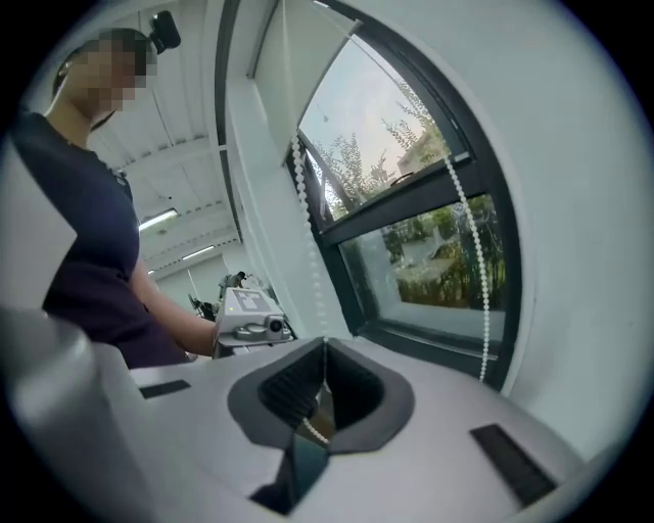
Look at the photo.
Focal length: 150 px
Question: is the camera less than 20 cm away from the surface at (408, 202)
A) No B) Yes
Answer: A

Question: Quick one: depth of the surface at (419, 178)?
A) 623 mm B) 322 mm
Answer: B

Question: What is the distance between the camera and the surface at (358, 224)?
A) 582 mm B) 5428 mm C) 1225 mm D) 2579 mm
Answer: A

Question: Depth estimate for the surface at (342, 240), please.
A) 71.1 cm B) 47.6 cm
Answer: A

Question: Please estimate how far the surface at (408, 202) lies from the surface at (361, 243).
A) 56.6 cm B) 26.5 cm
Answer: A

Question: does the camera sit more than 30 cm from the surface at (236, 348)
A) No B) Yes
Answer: A

